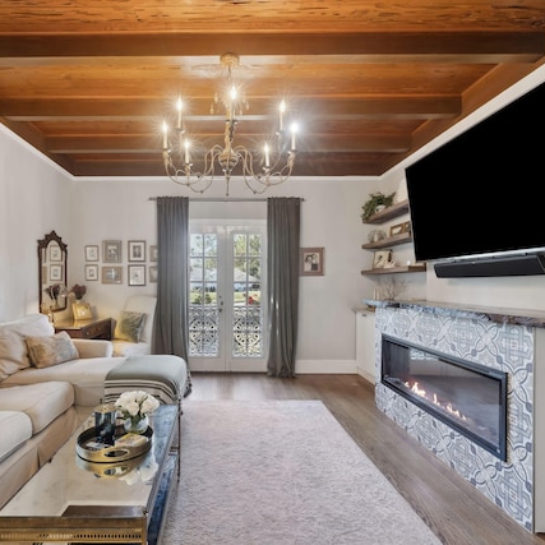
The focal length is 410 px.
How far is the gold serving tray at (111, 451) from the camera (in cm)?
186.0
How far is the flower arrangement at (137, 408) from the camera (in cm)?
208.2
